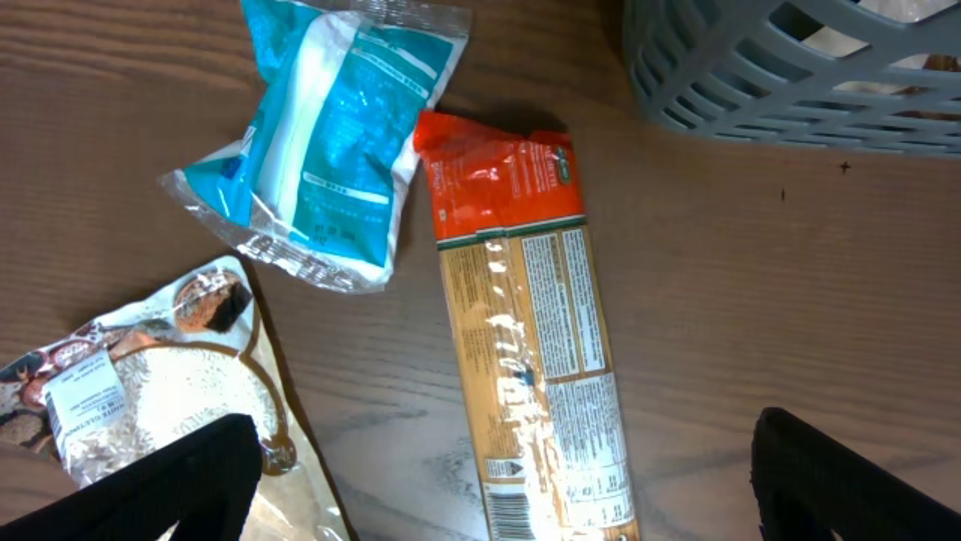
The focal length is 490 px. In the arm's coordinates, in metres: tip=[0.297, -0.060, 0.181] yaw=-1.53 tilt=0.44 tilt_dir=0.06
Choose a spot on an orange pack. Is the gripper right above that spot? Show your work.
Orange pack: pixel (532, 344)
Spot straight below the gripper: (485, 331)
Error right in the image ≈ 0.025 m
Error up in the image ≈ -0.006 m
Image right, in the arm's axes = (cos(yaw), sin(yaw)) = (cos(-1.53), sin(-1.53)) = (0.041, -0.999)
Image up, in the arm's axes = (-sin(yaw), cos(yaw)) = (0.999, 0.041)
Move = error right * image right + error up * image up = 0.025 * (0.041, -0.999) + (-0.006) * (0.999, 0.041) = (-0.005, -0.025) m
Goal = tip + move = (0.297, -0.060) + (-0.005, -0.025) = (0.292, -0.085) m
Length of the move = sqrt((-0.005)^2 + (-0.025)^2) = 0.025 m
Lined up (within 0.02 m)? 0.025 >= 0.02, so no
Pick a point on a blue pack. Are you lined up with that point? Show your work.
Blue pack: pixel (298, 193)
Spot straight below the gripper: (485, 331)
Error right in the image ≈ -0.089 m
Error up in the image ≈ 0.068 m
Image right, in the arm's axes = (cos(yaw), sin(yaw)) = (cos(-1.53), sin(-1.53)) = (0.041, -0.999)
Image up, in the arm's axes = (-sin(yaw), cos(yaw)) = (0.999, 0.041)
Move = error right * image right + error up * image up = -0.089 * (0.041, -0.999) + 0.068 * (0.999, 0.041) = (0.064, 0.092) m
Goal = tip + move = (0.297, -0.060) + (0.064, 0.092) = (0.361, 0.032) m
Length of the move = sqrt(0.064^2 + 0.092^2) = 0.112 m
Lined up (within 0.02 m)? 0.112 >= 0.02, so no
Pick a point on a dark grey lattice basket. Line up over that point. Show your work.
Dark grey lattice basket: pixel (736, 83)
Spot straight below the gripper: (485, 331)
Error right in the image ≈ 0.084 m
Error up in the image ≈ 0.098 m
Image right, in the arm's axes = (cos(yaw), sin(yaw)) = (cos(-1.53), sin(-1.53)) = (0.041, -0.999)
Image up, in the arm's axes = (-sin(yaw), cos(yaw)) = (0.999, 0.041)
Move = error right * image right + error up * image up = 0.084 * (0.041, -0.999) + 0.098 * (0.999, 0.041) = (0.101, -0.080) m
Goal = tip + move = (0.297, -0.060) + (0.101, -0.080) = (0.398, -0.140) m
Length of the move = sqrt(0.101^2 + (-0.080)^2) = 0.129 m
Lined up before the move (within 0.02 m)? 0.129 >= 0.02, so no
